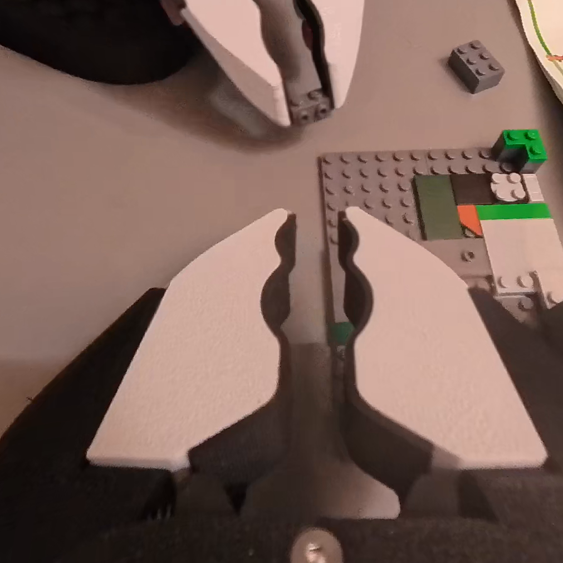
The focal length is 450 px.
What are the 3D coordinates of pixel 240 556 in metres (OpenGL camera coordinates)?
(-0.004, -0.030, -0.053)

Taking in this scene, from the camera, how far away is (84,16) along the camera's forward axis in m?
0.214

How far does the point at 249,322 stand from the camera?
88 mm

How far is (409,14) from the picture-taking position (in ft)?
0.769

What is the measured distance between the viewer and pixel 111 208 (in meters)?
0.199

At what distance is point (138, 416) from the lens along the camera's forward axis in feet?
0.240

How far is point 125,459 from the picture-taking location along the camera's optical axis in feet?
0.222

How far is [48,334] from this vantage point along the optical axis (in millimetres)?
181

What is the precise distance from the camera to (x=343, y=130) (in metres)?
0.208

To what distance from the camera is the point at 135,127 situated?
0.701 ft
